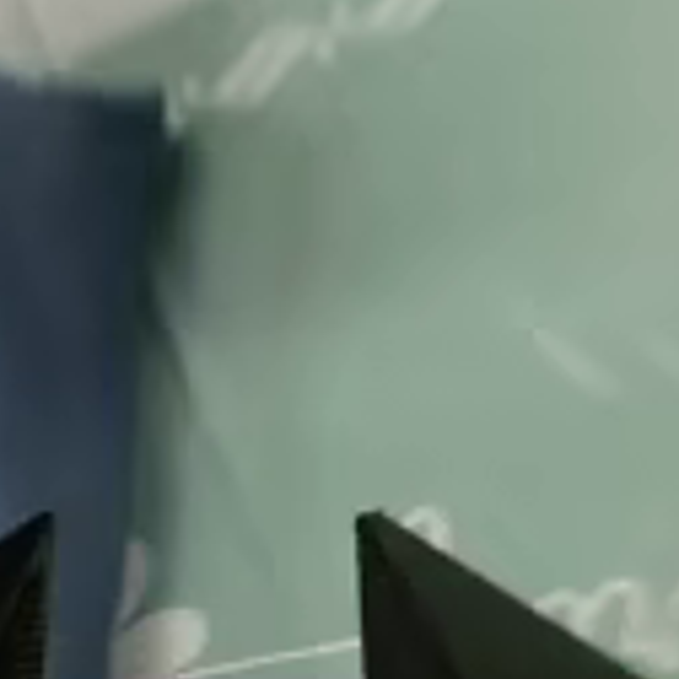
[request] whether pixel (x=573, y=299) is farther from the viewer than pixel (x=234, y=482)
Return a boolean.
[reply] False
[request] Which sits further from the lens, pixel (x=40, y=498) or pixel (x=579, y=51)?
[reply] Pixel (x=40, y=498), by depth.
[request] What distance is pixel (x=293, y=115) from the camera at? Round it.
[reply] Close to 10 in.
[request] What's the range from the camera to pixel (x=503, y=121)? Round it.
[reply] 9 in.
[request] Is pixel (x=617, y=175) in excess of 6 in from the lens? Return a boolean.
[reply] True
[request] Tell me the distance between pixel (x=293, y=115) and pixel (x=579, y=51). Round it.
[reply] I'd say 2 in.
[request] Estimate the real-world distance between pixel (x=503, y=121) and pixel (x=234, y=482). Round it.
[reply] About 4 in apart.
